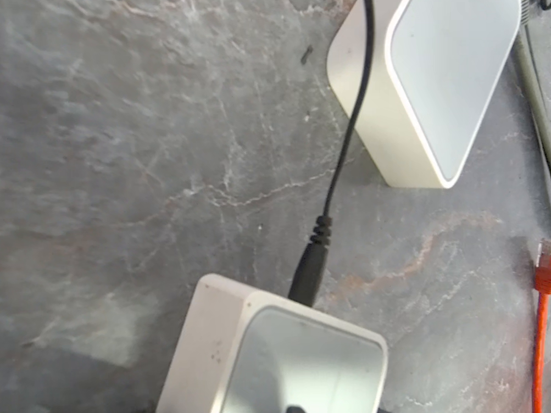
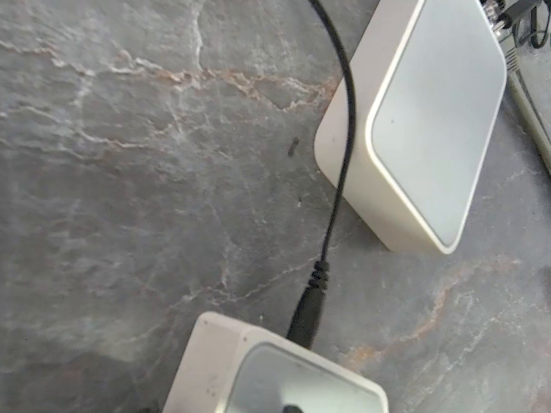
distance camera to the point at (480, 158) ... 18.0 centimetres.
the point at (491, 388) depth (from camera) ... 23.3 centimetres.
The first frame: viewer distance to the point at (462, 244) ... 23.0 centimetres.
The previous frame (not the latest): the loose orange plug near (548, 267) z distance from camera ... 33.1 centimetres.
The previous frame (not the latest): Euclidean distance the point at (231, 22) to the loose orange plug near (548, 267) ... 32.8 centimetres.
